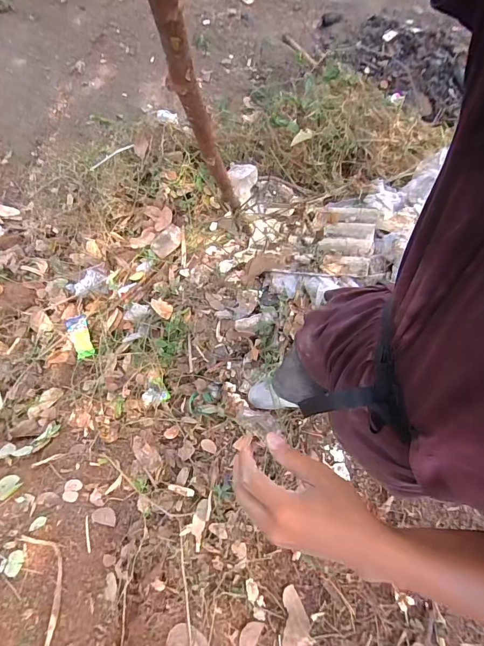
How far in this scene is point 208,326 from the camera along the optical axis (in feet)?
4.20

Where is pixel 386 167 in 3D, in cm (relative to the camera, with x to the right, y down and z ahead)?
(55.7, -59.9, 140.2)

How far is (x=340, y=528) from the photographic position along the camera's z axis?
333 millimetres

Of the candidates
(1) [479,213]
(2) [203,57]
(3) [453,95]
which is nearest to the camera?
(1) [479,213]

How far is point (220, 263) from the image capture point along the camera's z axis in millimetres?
1398

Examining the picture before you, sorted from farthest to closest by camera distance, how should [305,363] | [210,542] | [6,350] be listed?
[6,350] → [210,542] → [305,363]

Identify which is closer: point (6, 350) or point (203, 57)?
point (6, 350)

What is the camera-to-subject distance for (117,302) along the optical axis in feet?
4.67

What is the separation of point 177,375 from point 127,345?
21.1 centimetres

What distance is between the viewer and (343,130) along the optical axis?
133.5 cm

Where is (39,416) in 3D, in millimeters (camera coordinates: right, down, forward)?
(-720, 332, 1286)

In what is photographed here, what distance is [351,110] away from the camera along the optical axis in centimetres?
133.7

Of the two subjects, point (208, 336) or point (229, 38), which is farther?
point (229, 38)

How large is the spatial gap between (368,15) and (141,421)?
254.7 centimetres

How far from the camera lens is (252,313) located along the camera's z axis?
4.455 ft

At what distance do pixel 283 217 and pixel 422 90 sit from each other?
102.4 cm

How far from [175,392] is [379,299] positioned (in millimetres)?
917

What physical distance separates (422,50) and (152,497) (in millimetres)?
2349

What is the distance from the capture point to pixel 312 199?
140.4 centimetres

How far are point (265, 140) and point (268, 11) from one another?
1.21m

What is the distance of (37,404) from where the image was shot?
1.27m

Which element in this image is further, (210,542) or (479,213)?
(210,542)

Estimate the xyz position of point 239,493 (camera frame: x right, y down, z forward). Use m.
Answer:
(-0.003, 0.173, 0.368)
